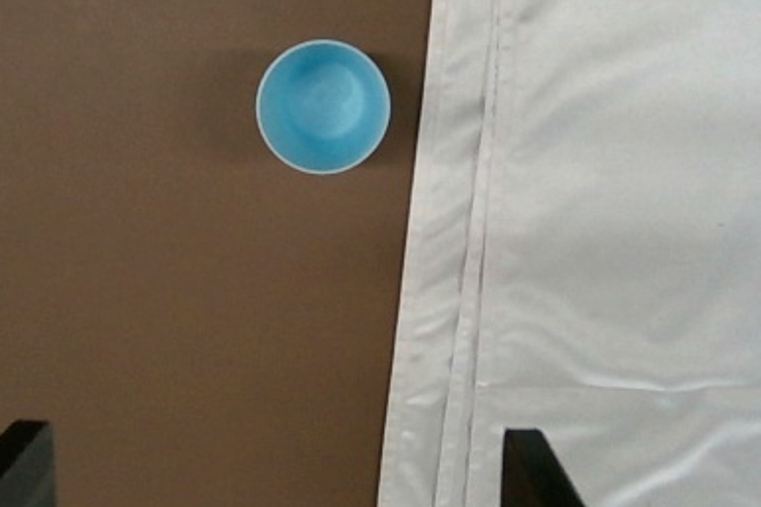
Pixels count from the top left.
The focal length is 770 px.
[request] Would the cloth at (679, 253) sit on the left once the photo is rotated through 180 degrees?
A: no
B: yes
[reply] B
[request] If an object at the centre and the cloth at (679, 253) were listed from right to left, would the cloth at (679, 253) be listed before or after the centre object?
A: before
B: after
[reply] A
